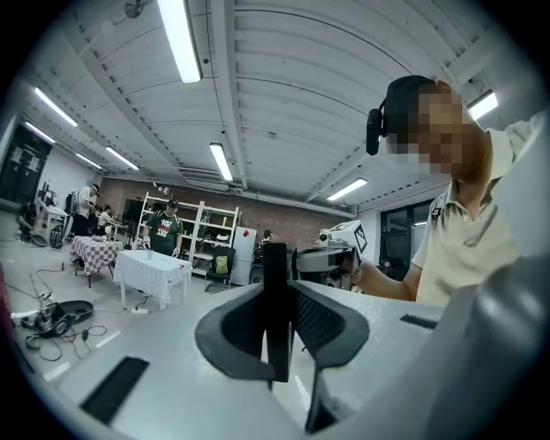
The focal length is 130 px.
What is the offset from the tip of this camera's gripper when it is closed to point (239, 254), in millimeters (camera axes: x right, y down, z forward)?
(-1003, 907, 3228)

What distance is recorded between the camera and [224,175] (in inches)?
111.34

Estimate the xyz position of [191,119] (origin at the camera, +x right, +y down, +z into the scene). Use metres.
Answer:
(-1.431, -1.668, 1.628)

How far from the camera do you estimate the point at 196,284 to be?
2.67 meters

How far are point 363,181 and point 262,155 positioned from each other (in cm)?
205.3

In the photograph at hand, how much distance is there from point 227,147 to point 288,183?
1.85m

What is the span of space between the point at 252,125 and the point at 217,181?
231.9cm

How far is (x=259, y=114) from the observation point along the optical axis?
155.6 cm

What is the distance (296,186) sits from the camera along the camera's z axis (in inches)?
145.00

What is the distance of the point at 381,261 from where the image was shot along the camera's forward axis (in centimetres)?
329.7

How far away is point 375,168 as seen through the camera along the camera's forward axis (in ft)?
7.19

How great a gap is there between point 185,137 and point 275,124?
185.7 centimetres

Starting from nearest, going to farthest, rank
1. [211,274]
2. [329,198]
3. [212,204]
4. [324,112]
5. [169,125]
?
[324,112] → [169,125] → [211,274] → [329,198] → [212,204]

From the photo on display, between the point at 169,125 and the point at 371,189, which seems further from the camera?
the point at 371,189

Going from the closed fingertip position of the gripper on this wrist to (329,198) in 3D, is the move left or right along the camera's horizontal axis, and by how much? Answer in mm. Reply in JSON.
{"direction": "right", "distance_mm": 1372}

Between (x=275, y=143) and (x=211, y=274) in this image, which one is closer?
(x=275, y=143)

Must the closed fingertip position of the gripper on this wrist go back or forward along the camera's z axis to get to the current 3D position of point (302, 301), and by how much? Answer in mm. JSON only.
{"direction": "back", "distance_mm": 23}

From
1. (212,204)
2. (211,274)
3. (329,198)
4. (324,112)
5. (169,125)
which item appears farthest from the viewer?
(212,204)

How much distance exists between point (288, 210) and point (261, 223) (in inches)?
39.27

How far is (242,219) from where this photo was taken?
13.450 ft

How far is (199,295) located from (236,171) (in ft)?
10.05

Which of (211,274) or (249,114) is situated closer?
(249,114)

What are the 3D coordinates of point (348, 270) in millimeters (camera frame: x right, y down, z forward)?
(151, 108, 242)

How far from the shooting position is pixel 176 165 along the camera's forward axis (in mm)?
2958

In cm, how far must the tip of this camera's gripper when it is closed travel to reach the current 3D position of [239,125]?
227.6

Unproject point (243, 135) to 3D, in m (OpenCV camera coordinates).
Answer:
(-0.574, -1.467, 2.005)

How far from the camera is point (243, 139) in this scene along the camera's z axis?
6.910ft
